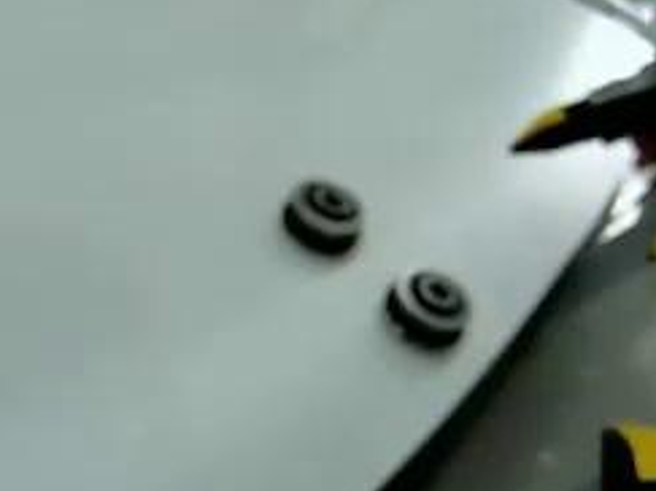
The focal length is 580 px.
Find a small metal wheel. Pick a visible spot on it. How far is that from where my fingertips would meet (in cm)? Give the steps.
Where the fingertips would meet: at (288, 442), depth ≈ 11.6 cm
Small metal wheel: at (325, 219), depth ≈ 27.7 cm
Forward = object depth - fingertip depth = 27.7 - 11.6 = 16.1 cm
Right of the fingertips ≈ 2.2 cm
Down from the fingertips ≈ -3.6 cm
Straight-line distance = sqrt(forward^2 + right^2 + down^2) = sqrt(16.1^2 + 2.2^2 + (-3.6)^2) = 16.6 cm
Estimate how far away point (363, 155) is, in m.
0.365
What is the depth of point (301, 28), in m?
0.513
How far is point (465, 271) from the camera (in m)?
0.300
